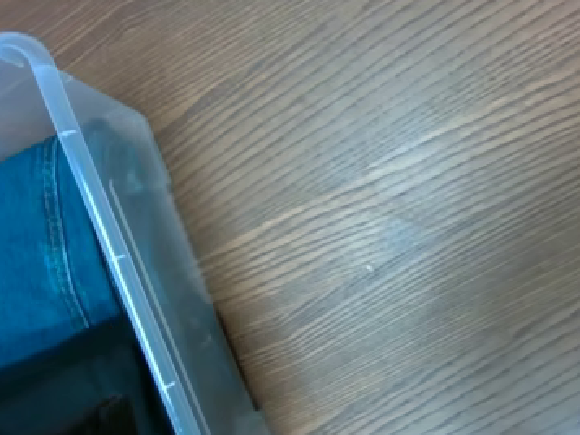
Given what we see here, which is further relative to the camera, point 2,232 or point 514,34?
point 2,232

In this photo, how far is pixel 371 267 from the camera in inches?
16.39

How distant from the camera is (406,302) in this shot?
0.408 metres

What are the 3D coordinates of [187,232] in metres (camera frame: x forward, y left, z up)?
(0.460, 0.084, -0.013)

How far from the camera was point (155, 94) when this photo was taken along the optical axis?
1.535 ft

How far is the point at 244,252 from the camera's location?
44.7 centimetres

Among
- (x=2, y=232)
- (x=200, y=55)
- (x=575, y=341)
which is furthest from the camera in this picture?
(x=200, y=55)

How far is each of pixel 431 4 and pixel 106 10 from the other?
276 millimetres

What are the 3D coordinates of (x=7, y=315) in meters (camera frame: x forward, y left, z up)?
(0.415, 0.205, -0.073)

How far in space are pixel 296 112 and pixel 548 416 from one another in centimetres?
31.0

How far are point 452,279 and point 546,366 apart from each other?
97 millimetres

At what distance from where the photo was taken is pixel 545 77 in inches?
14.83

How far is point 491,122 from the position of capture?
38.8 cm

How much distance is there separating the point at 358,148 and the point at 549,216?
0.157 metres

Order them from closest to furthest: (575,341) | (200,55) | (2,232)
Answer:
(575,341)
(2,232)
(200,55)

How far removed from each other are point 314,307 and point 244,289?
6.1 cm

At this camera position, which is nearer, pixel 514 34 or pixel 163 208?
pixel 514 34

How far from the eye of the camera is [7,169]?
419mm

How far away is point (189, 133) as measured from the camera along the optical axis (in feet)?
1.506

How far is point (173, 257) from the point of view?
407 mm

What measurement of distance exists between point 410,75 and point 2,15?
0.368 m

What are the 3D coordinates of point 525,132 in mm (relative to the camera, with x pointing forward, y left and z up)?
(381, -179, 65)

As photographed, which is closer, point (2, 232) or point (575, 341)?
point (575, 341)
